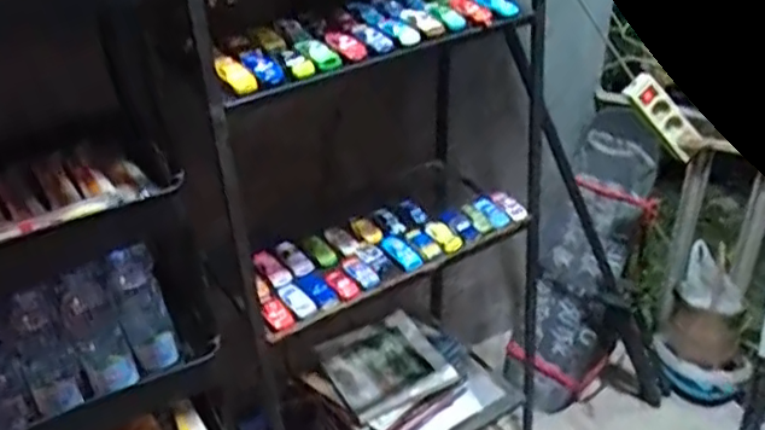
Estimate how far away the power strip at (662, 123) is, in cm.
134.6
